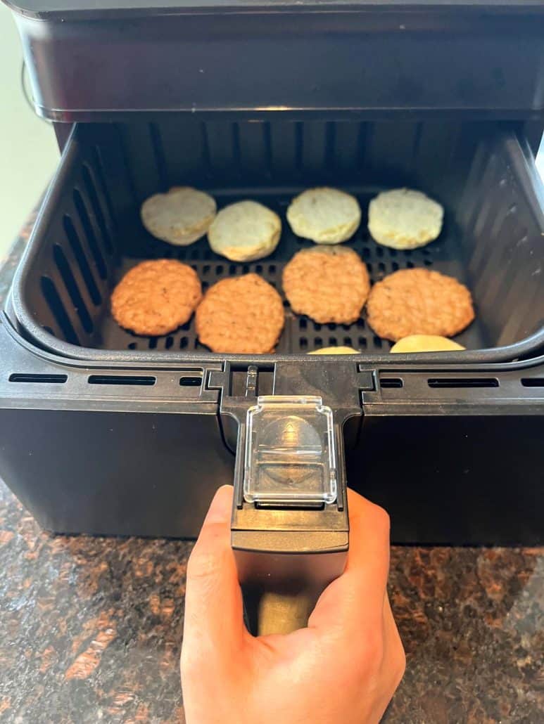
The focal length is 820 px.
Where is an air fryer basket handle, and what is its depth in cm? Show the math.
Position in the image: (288, 524)
Endpoints: (283, 630), (292, 398)
Size in pixels = sqrt((292 - 283)^2 + (630 - 398)^2) = 232 px
Physical size: about 11.2 cm
Depth = focal length * physical size / size in pixels = 820 * 11.2 / 232 = 39.6 cm
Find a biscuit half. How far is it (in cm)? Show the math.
Position in the image: (179, 215)
Endpoints: (141, 219), (215, 210)
Size in pixels = sqrt((215 - 141)^2 + (219 - 210)^2) = 75 px
Physical size: about 6.4 cm
Depth = focal length * physical size / size in pixels = 820 * 6.4 / 75 = 70.0 cm
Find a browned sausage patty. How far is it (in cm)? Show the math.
Position in the image: (419, 305)
Endpoints: (367, 306), (471, 304)
Size in pixels = sqrt((471 - 367)^2 + (306 - 304)^2) = 104 px
Physical size: about 8.4 cm
Depth = focal length * physical size / size in pixels = 820 * 8.4 / 104 = 66.2 cm
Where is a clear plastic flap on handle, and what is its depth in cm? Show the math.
Position in the image: (290, 452)
Endpoints: (288, 396), (290, 504)
Size in pixels = sqrt((290 - 288)^2 + (504 - 396)^2) = 108 px
Physical size: about 5.3 cm
Depth = focal length * physical size / size in pixels = 820 * 5.3 / 108 = 40.2 cm
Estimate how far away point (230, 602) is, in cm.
40.9
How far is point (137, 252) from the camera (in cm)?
70.7
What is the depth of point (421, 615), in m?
0.511
